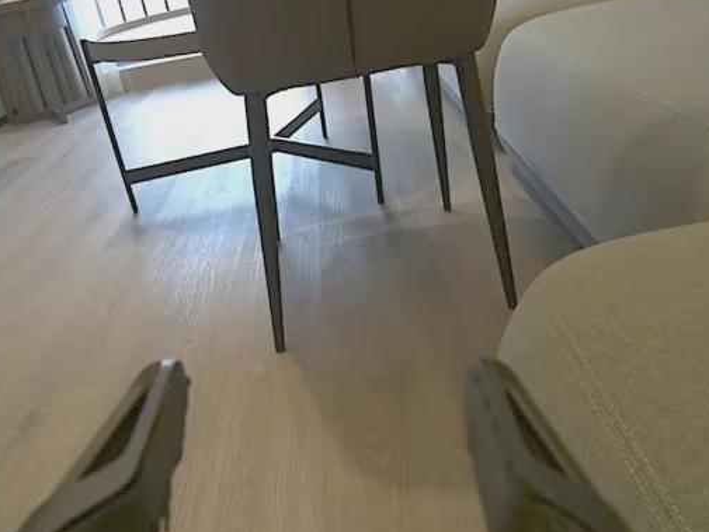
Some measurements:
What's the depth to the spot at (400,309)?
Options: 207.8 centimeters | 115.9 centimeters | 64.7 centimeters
115.9 centimeters
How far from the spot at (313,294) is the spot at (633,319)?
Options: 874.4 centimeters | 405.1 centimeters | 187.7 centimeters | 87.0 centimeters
87.0 centimeters
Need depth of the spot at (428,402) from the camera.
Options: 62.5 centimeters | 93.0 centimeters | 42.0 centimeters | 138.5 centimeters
93.0 centimeters
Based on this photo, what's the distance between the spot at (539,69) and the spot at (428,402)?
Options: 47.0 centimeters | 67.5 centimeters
67.5 centimeters
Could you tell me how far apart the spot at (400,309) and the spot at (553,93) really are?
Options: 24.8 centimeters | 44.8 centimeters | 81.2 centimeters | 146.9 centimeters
44.8 centimeters
